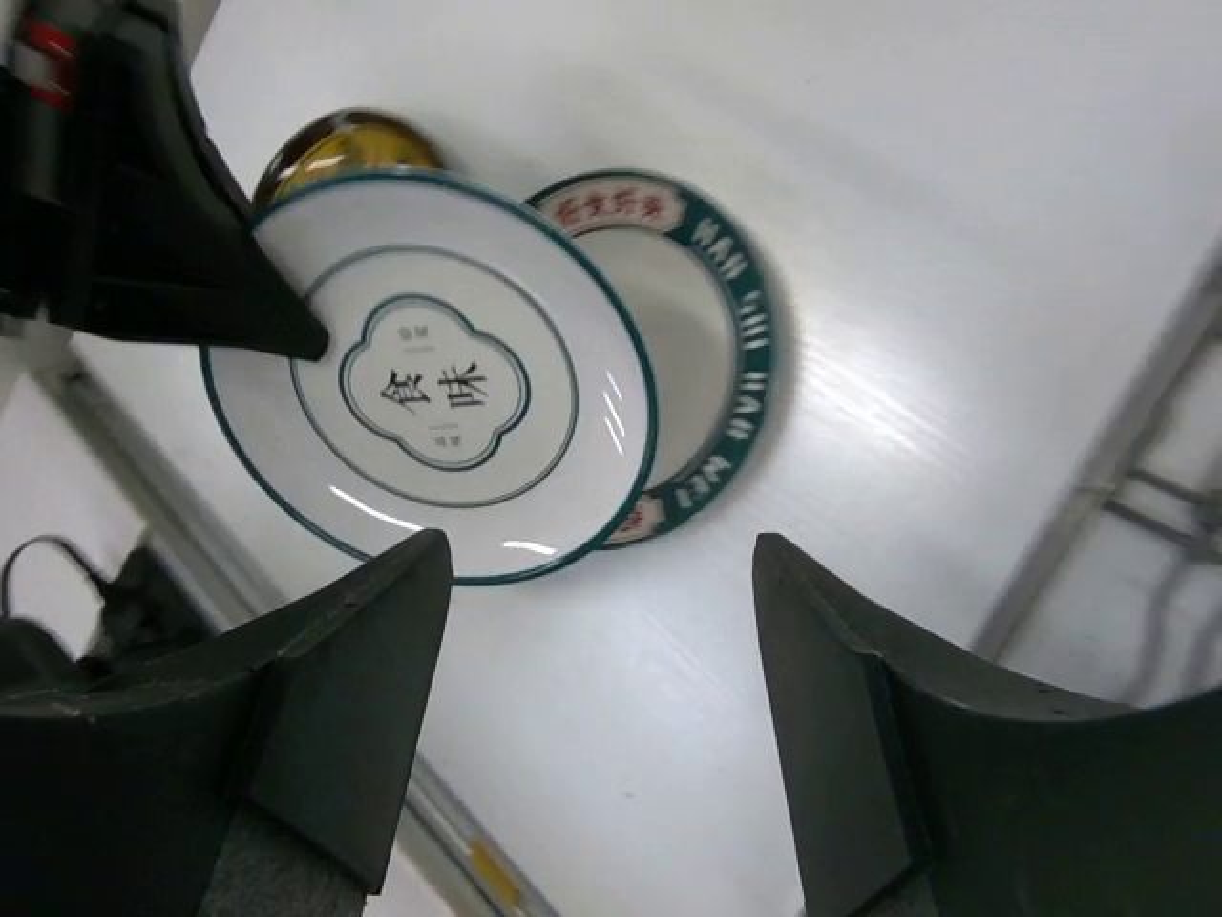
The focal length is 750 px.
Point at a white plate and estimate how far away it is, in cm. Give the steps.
Location: (684, 268)
Endpoints: (632, 170), (708, 504)
Size in pixels = √((708 − 632)² + (504 − 170)²) = 343 px
True size ≈ 16.1 cm
Depth = focal length × true size / size in pixels = 750 × 16.1 / 343 = 35.2 cm
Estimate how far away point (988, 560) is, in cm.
29.7
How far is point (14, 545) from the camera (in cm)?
56.9
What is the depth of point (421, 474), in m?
0.323
